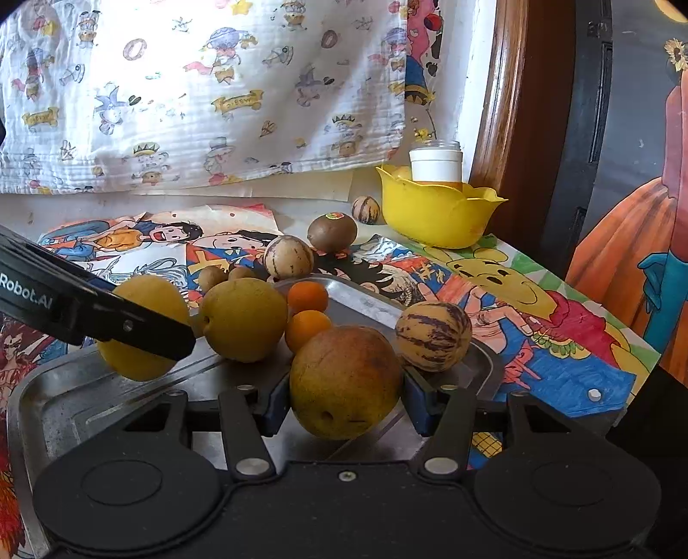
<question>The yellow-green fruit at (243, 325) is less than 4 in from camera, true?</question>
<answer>no</answer>
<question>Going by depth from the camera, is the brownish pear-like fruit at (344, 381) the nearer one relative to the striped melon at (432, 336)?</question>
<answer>yes</answer>
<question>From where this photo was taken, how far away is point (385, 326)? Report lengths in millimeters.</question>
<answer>266 mm</answer>
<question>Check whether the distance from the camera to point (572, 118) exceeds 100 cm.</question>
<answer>no</answer>
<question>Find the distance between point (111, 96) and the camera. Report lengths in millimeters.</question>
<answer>270 mm</answer>
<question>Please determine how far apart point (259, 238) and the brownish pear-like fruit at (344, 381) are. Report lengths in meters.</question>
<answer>0.347 m</answer>
